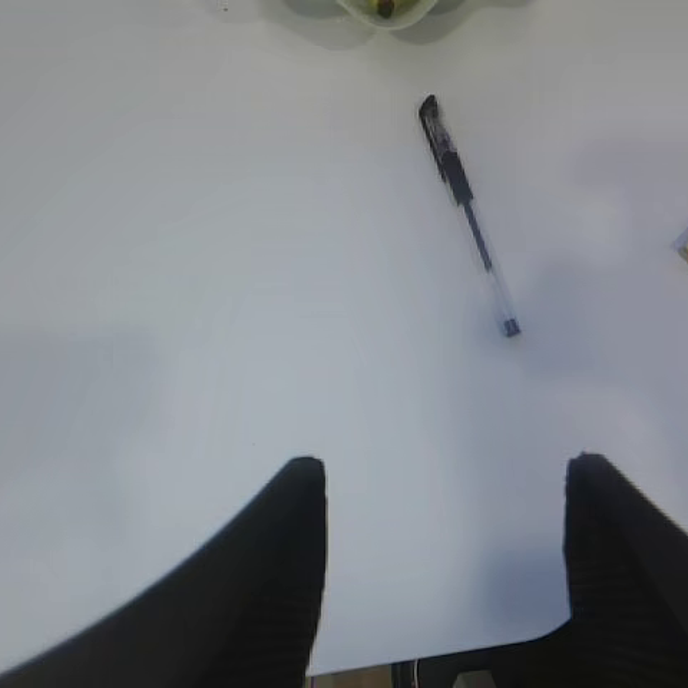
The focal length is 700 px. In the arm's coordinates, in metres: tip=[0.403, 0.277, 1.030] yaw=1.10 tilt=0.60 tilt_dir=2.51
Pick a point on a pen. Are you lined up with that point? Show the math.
Pen: pixel (439, 139)
Going straight down, the gripper lands at: (388, 487)
Offset right in the image: about 0.025 m
Offset up in the image: about 0.200 m
Image right, in the arm's axes = (cos(yaw), sin(yaw)) = (cos(1.10), sin(1.10)) = (0.454, 0.891)
Image up, in the arm's axes = (-sin(yaw), cos(yaw)) = (-0.891, 0.454)
Move = offset right * image right + offset up * image up = 0.025 * (0.454, 0.891) + 0.200 * (-0.891, 0.454) = (-0.167, 0.113) m
Target = tip + move = (0.403, 0.277) + (-0.167, 0.113) = (0.236, 0.390) m
Length of the move = sqrt((-0.167)^2 + 0.113^2) = 0.202 m
Lined up (within 0.02 m)? 0.202 >= 0.02, so no
